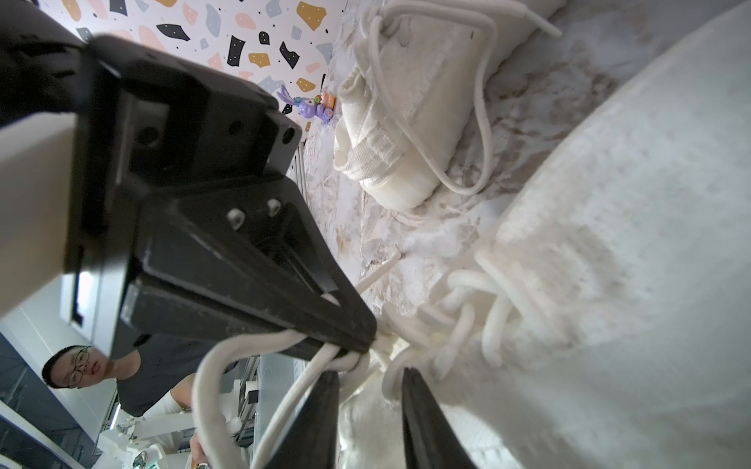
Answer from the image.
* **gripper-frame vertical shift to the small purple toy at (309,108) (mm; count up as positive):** 65
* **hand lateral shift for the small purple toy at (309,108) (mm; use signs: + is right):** -105
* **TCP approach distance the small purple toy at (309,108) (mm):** 412
